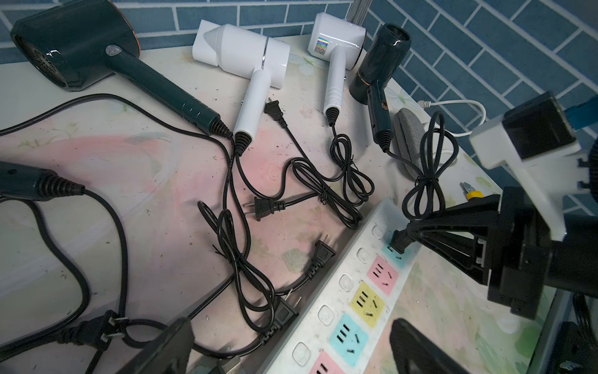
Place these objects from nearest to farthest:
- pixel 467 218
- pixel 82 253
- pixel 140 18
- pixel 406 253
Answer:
pixel 467 218
pixel 82 253
pixel 406 253
pixel 140 18

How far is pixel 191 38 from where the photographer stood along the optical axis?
0.39 meters

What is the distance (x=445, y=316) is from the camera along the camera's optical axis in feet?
0.93

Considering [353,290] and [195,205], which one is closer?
[353,290]

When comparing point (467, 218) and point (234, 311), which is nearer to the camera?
point (467, 218)

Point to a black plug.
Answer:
(396, 245)

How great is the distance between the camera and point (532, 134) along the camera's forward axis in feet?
0.43

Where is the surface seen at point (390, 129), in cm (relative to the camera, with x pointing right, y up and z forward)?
(16.6, 11.2, 35.5)

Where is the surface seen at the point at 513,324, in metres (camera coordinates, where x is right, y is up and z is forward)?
(0.328, -0.170, 0.308)

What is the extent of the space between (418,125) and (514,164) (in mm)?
296

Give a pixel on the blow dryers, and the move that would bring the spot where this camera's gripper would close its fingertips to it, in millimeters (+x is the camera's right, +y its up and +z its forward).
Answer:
[246,55], offset (-73, 267, 239)

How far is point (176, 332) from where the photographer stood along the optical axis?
0.08 meters

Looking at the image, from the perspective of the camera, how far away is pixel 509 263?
0.532ft

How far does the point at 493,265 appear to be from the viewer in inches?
6.74

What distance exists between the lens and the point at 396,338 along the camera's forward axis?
0.282ft

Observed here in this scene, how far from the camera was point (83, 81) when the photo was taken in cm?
27.1

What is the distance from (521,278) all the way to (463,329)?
177mm

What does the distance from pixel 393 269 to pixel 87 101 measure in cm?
45.0

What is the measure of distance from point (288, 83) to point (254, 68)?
0.264 feet
